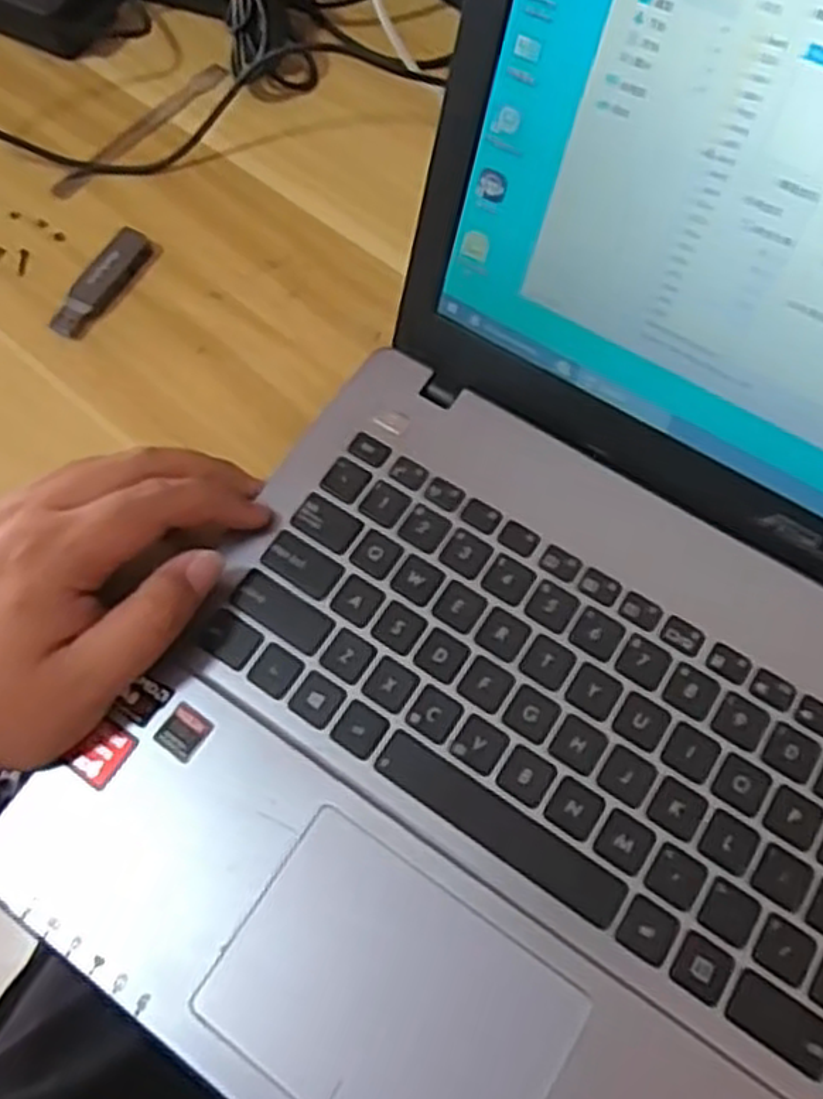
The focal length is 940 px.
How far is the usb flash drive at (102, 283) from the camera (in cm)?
44.2
